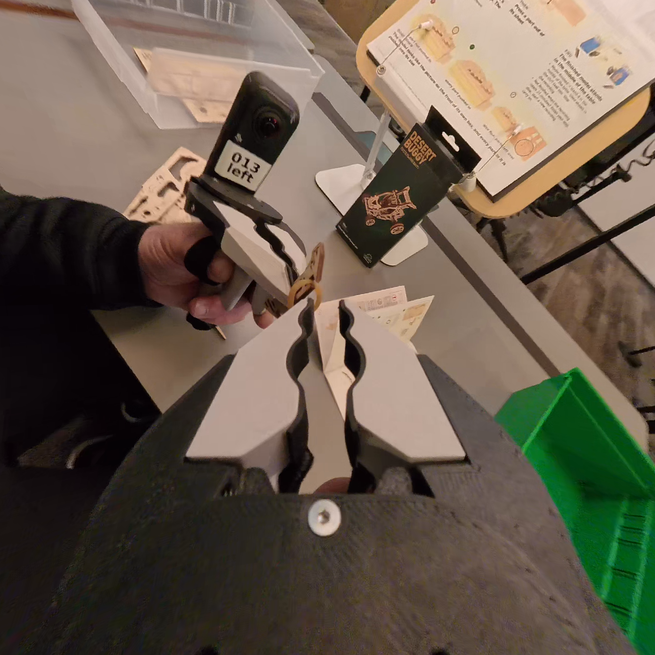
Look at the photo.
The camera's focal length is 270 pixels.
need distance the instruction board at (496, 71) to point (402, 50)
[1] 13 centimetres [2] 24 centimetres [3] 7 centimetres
[1] 13 centimetres
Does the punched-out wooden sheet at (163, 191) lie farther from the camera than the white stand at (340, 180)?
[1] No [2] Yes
[1] No
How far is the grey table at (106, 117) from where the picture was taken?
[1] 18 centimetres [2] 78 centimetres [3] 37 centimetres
[3] 37 centimetres
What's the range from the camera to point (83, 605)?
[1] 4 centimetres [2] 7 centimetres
[1] 4 centimetres
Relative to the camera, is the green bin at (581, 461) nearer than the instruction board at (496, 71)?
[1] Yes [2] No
[2] No
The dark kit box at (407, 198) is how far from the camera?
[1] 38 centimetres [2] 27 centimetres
[1] 38 centimetres
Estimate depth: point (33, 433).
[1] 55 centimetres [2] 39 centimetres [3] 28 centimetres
[3] 28 centimetres
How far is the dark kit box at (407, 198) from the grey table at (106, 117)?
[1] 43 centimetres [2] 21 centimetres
[1] 43 centimetres
